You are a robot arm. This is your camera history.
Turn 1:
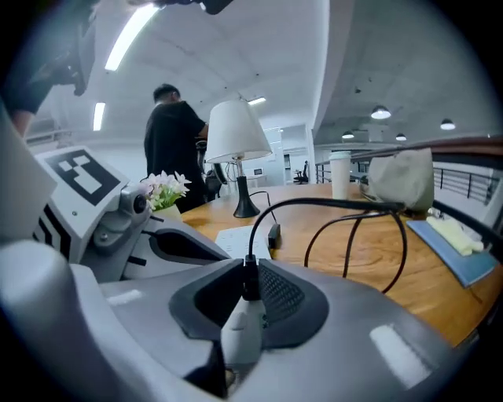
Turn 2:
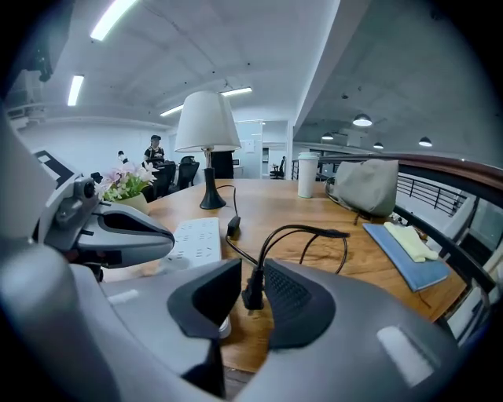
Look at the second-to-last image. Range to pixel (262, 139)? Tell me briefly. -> Roughly 11.8 in from the viewpoint.
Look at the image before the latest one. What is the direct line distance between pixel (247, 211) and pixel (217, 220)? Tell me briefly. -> approx 4.4 in
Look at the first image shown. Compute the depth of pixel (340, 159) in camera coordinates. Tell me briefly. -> Roughly 14.7 in.
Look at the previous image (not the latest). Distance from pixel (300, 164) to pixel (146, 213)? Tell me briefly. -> About 225.6 in, straight-line.
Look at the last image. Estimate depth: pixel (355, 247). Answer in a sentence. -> The depth is 7.4 in.
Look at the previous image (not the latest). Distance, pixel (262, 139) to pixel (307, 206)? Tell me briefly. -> Best guess: 10.9 in.
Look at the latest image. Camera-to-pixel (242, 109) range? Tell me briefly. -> 142.2 in, roughly.
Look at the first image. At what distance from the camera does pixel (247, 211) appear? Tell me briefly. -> Close to 15.6 in.
